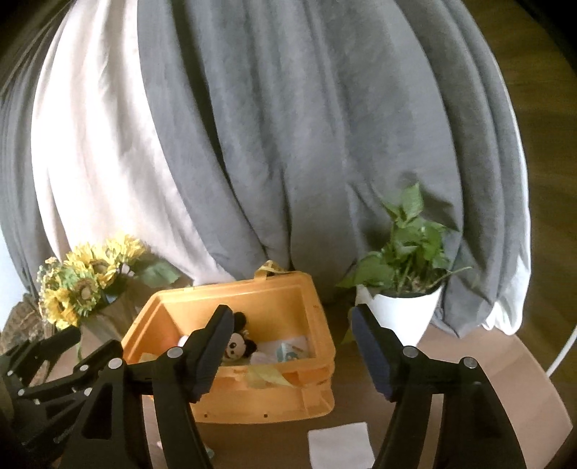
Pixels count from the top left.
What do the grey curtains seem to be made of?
Woven fabric.
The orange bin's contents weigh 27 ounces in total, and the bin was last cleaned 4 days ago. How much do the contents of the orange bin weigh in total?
The contents of the orange bin weigh 27 ounces in total.
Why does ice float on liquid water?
Ice floats because it is less dense than liquid water.
Quick one: depth of the spot at 289,350?
approx. 31.1 centimetres
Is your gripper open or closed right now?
It's open.
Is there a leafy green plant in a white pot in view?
Yes, there is.
What's the distance to the spot at pixel 438,165 from the camera position?
approx. 26.8 centimetres
